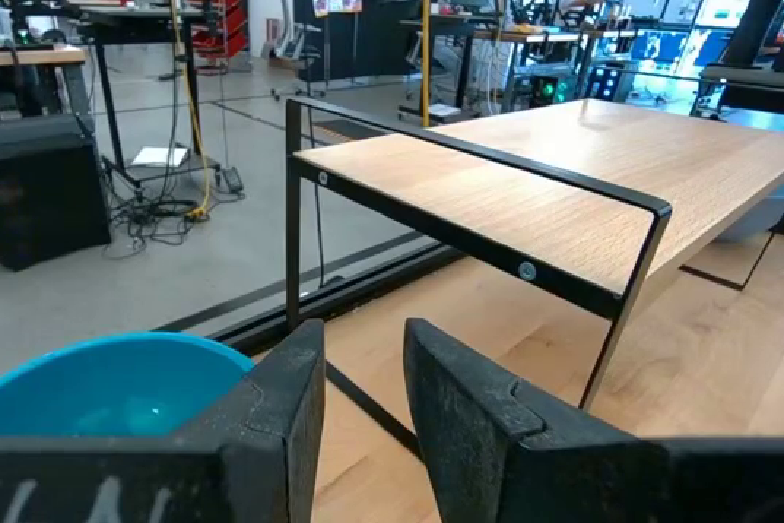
Q: what's the forward distance to the teal bowl at [94, 384] from the fingertips along the tool axis
A: 12.0 centimeters
Q: How far must the arm move sideways so the gripper is aligned with the teal bowl at [94, 384]?
A: 13.6 centimeters to the left
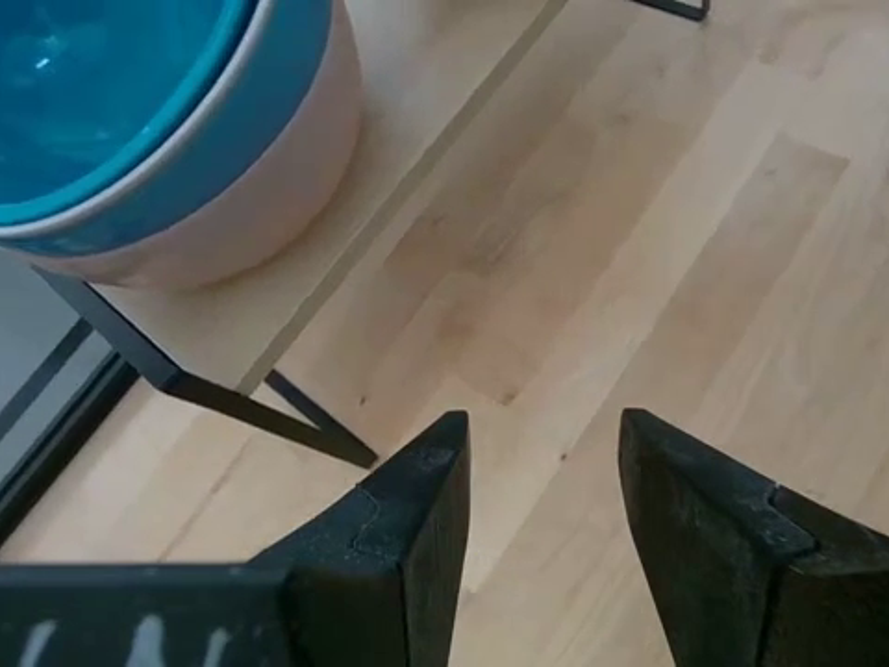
Q: what's the forward distance to the teal-blue bowl at [67, 93] from the fingertips along the tool axis
A: 15.4 centimeters
Q: How far must the arm move sideways so the gripper is aligned with the teal-blue bowl at [67, 93]?
A: 17.9 centimeters to the left
